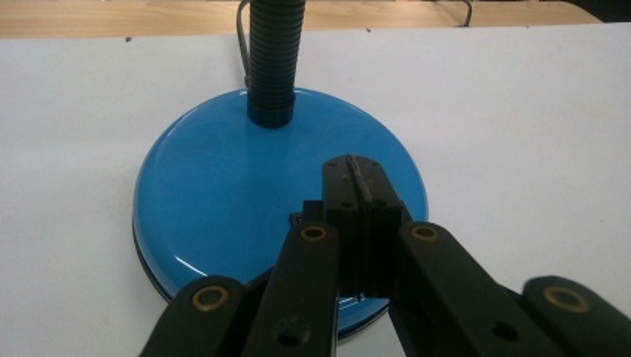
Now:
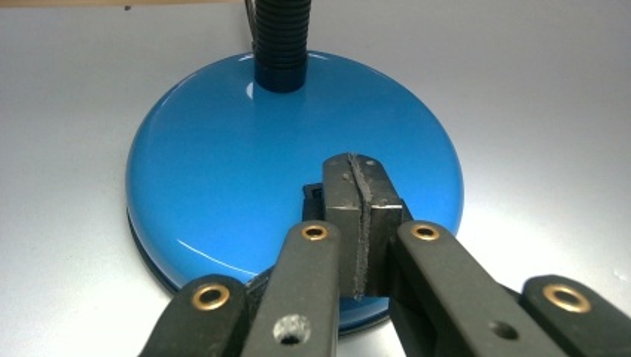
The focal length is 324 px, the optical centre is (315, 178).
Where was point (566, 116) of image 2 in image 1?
[525, 145]
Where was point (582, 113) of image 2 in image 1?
[539, 142]
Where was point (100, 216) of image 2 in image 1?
[107, 238]
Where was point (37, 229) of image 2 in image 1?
[50, 251]
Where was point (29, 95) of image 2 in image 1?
[38, 125]
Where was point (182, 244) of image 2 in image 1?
[185, 265]
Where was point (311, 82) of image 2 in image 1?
[299, 117]
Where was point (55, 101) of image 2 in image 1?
[63, 131]
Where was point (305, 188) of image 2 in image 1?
[293, 214]
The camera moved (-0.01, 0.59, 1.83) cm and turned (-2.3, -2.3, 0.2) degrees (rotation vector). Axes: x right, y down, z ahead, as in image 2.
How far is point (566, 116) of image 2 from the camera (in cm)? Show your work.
In image 1: (525, 145)
Lens distortion: small
With the camera's turn undone = (525, 145) rotated by (2.3, 2.3, -0.2) degrees = (545, 130)
Disparity in x = 545 − 566 = -21 px
Pixels from centre = 545 − 315 = 230 px
Depth = (focal length × move right − pixels from centre × move ahead) ÷ disparity = (324 × (-0.01) − 230 × 1.83) ÷ (-21) = (-3.24 − 420.9) ÷ (-21) = -424.14 ÷ (-21) = 20.2 cm
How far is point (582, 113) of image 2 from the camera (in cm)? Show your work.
In image 1: (539, 142)
Lens distortion: small
With the camera's turn undone = (539, 142) rotated by (2.3, 2.3, -0.2) degrees = (560, 127)
Disparity in x = 560 − 582 = -22 px
Pixels from centre = 560 − 315 = 245 px
Depth = (focal length × move right − pixels from centre × move ahead) ÷ disparity = (324 × (-0.01) − 245 × 1.83) ÷ (-22) = (-3.24 − 448.35) ÷ (-22) = -451.59 ÷ (-22) = 20.5 cm
